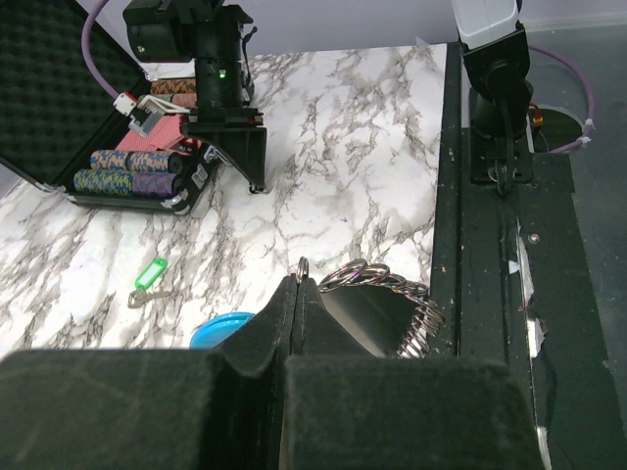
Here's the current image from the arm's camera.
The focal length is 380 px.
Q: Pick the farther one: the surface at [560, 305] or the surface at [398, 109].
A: the surface at [398, 109]
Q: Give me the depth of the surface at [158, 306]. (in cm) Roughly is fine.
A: 45 cm
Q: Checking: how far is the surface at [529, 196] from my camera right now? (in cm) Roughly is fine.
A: 44 cm
